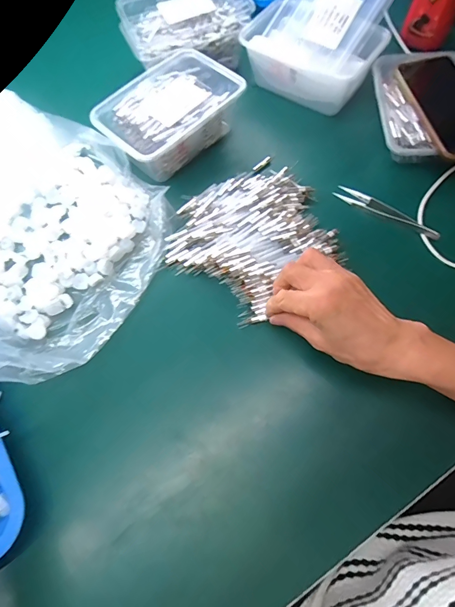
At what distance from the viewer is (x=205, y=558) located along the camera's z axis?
1.015 ft

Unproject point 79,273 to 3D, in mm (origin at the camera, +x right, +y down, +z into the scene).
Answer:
(-169, -34, 423)

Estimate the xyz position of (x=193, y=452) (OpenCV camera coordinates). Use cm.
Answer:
(-3.2, 13.8, 34.5)

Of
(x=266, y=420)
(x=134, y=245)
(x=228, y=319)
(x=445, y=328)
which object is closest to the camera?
(x=266, y=420)

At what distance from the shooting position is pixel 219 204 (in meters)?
0.436

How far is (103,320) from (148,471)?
0.537 feet

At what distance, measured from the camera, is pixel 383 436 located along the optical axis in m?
0.339

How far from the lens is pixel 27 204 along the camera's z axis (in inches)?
18.61

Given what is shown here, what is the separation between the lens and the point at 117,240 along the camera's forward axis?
0.432 metres

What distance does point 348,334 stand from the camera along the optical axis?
12.08 inches

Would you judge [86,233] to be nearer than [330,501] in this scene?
No

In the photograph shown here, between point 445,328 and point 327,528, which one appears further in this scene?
point 445,328

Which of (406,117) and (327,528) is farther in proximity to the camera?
(406,117)

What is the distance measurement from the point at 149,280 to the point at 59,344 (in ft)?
0.380

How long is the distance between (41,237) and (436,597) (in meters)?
0.504

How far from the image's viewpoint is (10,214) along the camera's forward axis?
1.538ft

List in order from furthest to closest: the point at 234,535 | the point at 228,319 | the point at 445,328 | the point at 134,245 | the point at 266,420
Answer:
the point at 445,328
the point at 134,245
the point at 228,319
the point at 266,420
the point at 234,535

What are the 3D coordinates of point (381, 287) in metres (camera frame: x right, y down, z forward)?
(0.210, -0.021, 0.505)

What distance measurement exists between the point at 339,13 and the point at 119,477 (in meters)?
0.607

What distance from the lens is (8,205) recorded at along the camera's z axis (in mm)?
477

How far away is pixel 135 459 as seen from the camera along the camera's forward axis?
340 mm

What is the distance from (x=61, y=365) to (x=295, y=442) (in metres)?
0.237

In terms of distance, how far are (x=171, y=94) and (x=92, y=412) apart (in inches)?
15.32
